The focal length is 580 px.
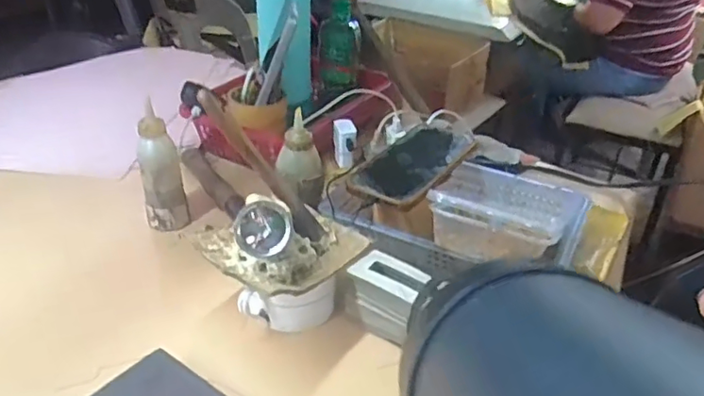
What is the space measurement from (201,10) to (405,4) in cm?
69.1

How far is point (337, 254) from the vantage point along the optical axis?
1.692 feet

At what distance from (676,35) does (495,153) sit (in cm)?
120.1

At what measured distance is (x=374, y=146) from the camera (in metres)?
0.74

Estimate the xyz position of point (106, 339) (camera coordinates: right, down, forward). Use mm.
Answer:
(-223, 129, 524)

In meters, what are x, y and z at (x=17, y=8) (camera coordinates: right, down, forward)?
(-1.316, -0.744, 2.273)

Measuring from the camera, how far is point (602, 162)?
8.137 ft

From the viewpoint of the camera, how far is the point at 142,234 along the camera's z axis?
2.212 ft

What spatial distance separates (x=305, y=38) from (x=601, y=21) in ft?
4.07

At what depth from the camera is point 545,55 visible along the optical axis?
1.76 meters

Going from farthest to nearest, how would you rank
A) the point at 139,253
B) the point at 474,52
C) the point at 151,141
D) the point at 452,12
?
1. the point at 452,12
2. the point at 474,52
3. the point at 139,253
4. the point at 151,141

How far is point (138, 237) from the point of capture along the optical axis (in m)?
0.67

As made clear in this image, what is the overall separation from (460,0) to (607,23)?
0.45 metres

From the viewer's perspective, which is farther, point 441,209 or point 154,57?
point 154,57

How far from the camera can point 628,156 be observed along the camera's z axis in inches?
96.50

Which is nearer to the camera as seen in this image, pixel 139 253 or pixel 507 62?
pixel 139 253

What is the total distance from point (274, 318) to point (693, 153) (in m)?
1.33

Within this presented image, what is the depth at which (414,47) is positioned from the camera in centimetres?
169.6

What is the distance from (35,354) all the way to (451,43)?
4.570 ft

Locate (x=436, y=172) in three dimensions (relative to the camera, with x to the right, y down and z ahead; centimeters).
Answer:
(8.9, -2.7, 60.7)

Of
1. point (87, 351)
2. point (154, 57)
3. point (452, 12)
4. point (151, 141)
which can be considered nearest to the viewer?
point (87, 351)

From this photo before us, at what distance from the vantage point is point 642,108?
64.81 inches

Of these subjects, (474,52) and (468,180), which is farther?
(474,52)
